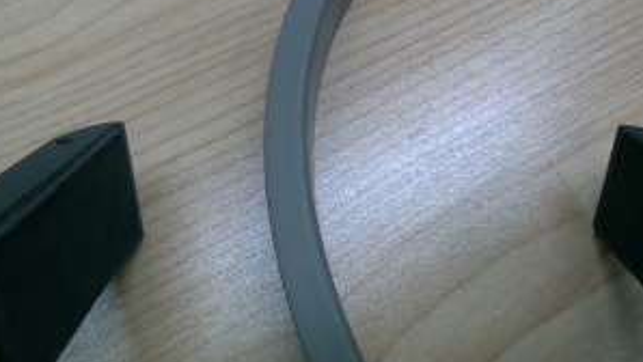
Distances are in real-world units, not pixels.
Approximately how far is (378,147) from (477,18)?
0.04 m

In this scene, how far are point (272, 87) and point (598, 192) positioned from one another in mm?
73

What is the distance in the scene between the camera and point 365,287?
0.09m

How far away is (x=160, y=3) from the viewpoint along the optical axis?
0.382ft

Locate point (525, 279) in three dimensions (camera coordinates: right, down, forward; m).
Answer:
(0.041, 0.020, 0.093)

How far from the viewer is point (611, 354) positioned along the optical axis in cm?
8.8

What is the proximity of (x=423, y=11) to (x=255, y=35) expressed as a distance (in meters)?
0.04

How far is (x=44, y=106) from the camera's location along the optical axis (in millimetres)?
107

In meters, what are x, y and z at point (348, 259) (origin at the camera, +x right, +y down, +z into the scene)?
(0.006, 0.016, 0.095)

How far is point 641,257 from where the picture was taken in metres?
0.08

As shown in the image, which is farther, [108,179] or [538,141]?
[538,141]

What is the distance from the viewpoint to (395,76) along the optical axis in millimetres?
108

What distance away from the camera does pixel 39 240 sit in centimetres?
6.3

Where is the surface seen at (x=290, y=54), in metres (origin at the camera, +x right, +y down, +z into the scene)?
(-0.006, -0.025, 0.093)

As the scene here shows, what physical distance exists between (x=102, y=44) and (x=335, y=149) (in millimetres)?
62

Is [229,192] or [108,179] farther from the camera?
[229,192]

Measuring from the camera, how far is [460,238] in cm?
9.6

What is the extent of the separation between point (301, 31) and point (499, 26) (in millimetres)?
52

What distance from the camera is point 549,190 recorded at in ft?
0.32

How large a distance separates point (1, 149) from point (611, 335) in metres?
0.13
